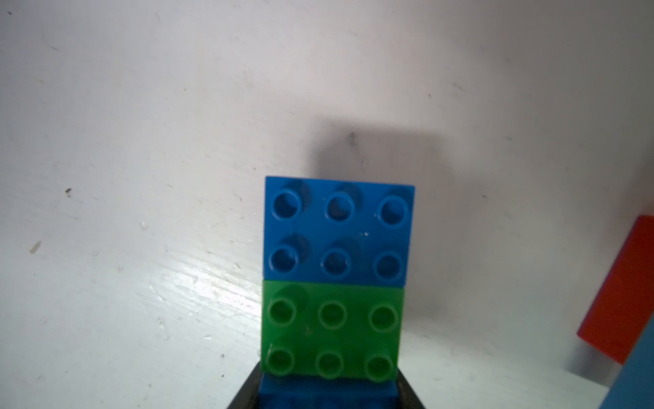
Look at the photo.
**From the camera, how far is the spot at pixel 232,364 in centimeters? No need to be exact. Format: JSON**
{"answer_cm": 12}

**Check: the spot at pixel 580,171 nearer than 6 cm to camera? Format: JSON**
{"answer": false}

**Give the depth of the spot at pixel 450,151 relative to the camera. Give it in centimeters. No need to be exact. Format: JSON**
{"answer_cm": 11}

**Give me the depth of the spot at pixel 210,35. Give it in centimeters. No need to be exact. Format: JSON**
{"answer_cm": 10}

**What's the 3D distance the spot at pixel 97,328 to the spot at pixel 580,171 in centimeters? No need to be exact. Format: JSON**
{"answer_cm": 24}

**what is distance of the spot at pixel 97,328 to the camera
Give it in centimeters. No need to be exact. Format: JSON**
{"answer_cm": 11}

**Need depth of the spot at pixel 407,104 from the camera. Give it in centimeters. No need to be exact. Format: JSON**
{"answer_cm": 10}

